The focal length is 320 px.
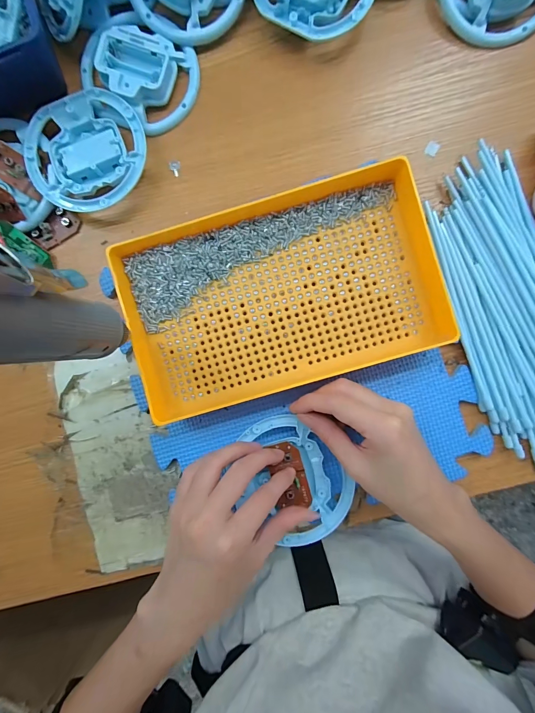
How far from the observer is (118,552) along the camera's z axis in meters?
0.302

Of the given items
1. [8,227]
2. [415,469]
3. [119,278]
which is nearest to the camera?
[415,469]

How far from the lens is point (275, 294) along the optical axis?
0.276 meters

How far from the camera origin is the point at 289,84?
0.953 ft

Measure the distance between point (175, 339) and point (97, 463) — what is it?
0.460ft

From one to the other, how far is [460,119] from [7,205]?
40.5cm

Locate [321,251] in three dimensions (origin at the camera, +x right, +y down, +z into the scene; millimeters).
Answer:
(46, -89, 275)

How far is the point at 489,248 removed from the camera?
0.278 m

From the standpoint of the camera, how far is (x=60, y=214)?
30.1cm

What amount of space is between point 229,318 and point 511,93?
12.53 inches

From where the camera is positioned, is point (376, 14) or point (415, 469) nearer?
point (415, 469)

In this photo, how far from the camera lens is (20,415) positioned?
0.309 metres

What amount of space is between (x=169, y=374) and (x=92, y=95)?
0.830ft

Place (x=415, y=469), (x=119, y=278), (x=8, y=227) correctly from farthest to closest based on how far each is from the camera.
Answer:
(x=8, y=227) → (x=119, y=278) → (x=415, y=469)

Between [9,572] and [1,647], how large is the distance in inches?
19.08

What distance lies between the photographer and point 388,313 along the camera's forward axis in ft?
0.898

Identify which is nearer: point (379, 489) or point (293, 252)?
point (379, 489)

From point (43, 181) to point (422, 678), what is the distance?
1.599ft

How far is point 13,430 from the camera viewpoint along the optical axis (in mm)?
310

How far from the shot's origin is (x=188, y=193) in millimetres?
302

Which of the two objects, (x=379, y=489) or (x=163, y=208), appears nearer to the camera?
(x=379, y=489)

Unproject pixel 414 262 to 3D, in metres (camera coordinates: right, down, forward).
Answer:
(0.123, -0.079, 0.272)

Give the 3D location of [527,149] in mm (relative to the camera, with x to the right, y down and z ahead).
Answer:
(230, -183, 287)
